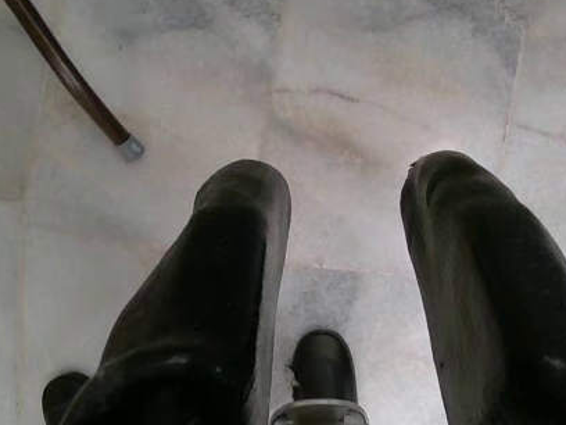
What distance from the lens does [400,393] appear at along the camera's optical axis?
0.645 metres

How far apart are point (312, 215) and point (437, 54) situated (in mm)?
241

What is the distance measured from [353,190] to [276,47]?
7.61 inches

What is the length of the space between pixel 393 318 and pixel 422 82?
28.0 centimetres

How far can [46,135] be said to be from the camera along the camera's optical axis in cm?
70.1

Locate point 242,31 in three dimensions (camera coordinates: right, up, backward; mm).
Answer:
(-47, 216, -684)

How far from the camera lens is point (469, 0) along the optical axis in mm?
658

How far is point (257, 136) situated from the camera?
67.5cm

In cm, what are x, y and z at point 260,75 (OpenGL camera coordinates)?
(-2.5, 16.3, -67.8)

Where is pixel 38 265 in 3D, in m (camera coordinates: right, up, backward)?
(-0.290, -0.064, -0.695)

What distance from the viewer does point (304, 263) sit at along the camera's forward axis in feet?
2.172

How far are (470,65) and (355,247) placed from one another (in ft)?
0.835

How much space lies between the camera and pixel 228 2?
688 mm

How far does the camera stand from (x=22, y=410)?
27.18 inches

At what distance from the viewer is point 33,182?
2.298ft

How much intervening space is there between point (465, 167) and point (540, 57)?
0.645 m

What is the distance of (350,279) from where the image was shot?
65.5 cm

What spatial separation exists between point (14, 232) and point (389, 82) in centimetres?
48.2
